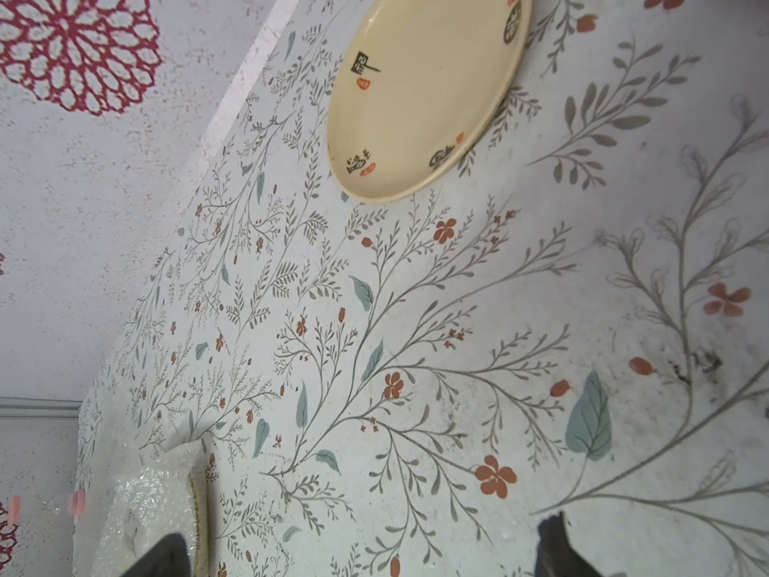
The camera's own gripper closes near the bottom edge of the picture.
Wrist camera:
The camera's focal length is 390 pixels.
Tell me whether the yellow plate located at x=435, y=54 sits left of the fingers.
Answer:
No.
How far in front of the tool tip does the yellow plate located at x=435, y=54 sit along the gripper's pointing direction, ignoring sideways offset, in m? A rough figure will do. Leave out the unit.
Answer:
0.24
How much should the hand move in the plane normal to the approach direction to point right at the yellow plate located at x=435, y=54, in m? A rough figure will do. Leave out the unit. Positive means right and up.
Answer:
0.04, 0.13
